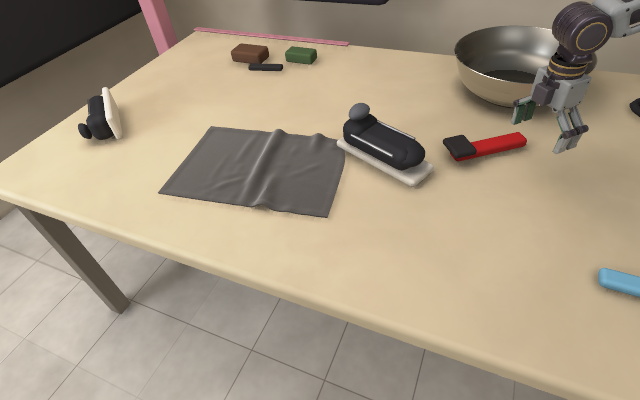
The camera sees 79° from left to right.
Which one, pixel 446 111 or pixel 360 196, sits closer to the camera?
pixel 360 196

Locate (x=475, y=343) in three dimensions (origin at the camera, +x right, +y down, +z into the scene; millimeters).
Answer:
(266, 245, 661)

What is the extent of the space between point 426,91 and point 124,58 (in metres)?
2.176

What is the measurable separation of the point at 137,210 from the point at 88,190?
18.5 centimetres

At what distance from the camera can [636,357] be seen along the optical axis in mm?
624

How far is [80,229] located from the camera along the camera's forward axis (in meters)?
1.985

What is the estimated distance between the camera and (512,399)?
1272 millimetres

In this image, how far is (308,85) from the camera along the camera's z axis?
1332 millimetres

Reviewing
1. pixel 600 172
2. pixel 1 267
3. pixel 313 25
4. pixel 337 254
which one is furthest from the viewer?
pixel 313 25

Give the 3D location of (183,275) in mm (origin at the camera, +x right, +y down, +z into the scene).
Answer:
(-610, 338, 1730)

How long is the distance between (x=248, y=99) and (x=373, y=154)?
0.544 m

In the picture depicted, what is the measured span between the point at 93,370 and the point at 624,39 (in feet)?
8.781

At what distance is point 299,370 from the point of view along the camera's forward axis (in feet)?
4.573

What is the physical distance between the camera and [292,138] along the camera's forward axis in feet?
3.658

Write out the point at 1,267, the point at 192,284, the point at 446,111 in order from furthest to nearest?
the point at 1,267 > the point at 192,284 > the point at 446,111

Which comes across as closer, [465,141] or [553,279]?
[553,279]

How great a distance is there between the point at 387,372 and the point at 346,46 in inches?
48.45

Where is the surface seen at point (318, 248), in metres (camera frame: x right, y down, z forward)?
(-0.003, 0.104, 0.832)

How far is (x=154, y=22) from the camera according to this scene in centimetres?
176.2

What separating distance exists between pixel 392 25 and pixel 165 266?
5.734 feet

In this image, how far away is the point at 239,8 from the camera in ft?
8.154

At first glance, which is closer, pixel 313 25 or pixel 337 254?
pixel 337 254

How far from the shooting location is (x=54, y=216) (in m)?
1.010
